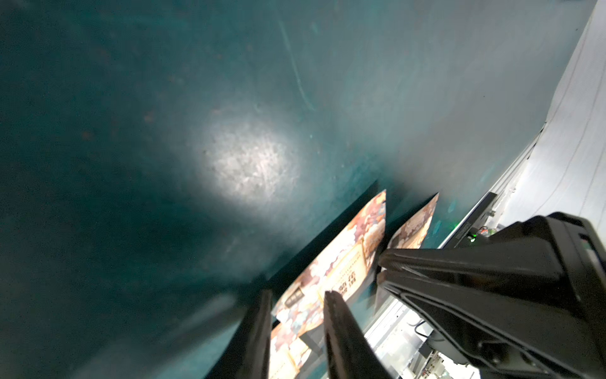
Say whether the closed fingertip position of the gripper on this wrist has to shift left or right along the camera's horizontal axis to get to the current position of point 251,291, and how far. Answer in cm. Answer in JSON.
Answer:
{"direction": "left", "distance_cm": 2.0}

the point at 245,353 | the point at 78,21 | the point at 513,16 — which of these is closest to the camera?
the point at 78,21

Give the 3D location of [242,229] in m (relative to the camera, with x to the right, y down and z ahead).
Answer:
(-0.020, 0.015, 0.074)

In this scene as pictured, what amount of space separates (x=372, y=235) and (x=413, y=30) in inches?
3.86

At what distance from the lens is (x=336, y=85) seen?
2.90 inches

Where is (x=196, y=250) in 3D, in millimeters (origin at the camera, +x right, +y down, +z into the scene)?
(-32, 20, 66)

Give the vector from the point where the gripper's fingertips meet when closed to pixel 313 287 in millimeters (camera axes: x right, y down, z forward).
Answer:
(7, 0, 14)

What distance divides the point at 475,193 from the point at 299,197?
293 millimetres

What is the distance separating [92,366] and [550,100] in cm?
55.4

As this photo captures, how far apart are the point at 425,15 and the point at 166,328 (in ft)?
0.48

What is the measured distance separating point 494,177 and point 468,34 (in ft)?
0.92

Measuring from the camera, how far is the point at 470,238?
318 millimetres

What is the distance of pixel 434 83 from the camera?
0.11 meters

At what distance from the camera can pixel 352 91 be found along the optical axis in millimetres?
79

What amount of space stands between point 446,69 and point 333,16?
0.281ft

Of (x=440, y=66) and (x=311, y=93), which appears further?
(x=440, y=66)

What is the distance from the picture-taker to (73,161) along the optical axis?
0.04m

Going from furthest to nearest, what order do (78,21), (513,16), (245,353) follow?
(513,16), (245,353), (78,21)

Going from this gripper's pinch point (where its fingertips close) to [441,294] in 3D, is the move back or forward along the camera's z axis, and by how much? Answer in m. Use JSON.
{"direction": "forward", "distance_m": 0.022}

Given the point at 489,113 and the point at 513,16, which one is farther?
the point at 489,113

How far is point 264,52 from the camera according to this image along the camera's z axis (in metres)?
0.06

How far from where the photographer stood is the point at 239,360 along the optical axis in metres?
0.06

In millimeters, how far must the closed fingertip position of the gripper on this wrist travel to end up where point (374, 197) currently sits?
65

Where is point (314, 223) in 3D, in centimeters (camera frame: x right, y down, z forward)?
(0.7, 1.7, 9.6)

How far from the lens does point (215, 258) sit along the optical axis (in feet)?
0.23

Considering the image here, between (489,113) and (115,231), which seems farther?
(489,113)

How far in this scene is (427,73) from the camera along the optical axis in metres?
0.10
